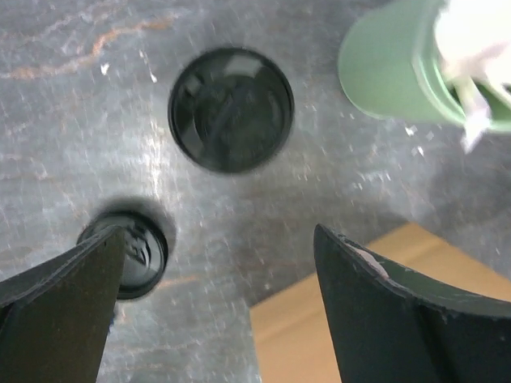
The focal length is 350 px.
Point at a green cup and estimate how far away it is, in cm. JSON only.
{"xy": [394, 87], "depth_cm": 25.3}
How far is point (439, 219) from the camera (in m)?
0.39
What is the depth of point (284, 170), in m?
0.37
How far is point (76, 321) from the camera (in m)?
0.10
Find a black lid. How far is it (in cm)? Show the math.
Pixel: (232, 95)
Endpoints: (168, 110), (293, 110)
Size in the image = 293 − 168 = 125 px
Actual size ≈ 8.6 cm
Depth = focal length × actual size ÷ size in the image = 350 × 8.6 ÷ 125 = 24.1 cm
